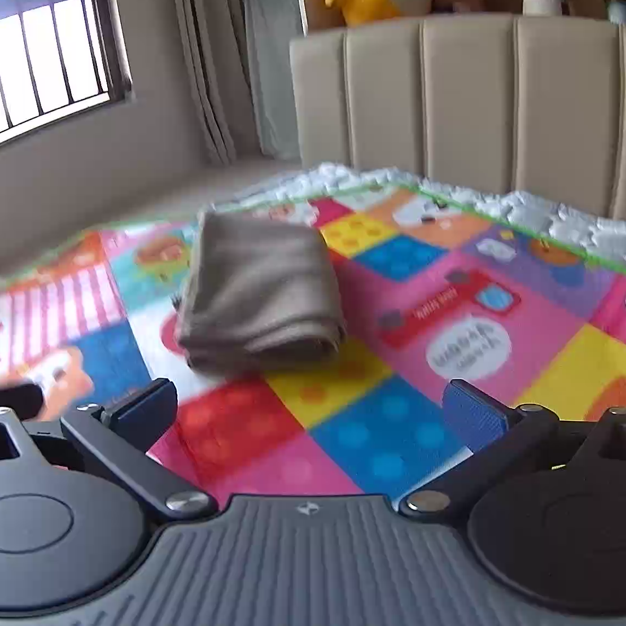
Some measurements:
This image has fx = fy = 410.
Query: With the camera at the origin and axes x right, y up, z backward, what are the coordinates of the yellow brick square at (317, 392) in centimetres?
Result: (0.9, -9.0, -34.4)
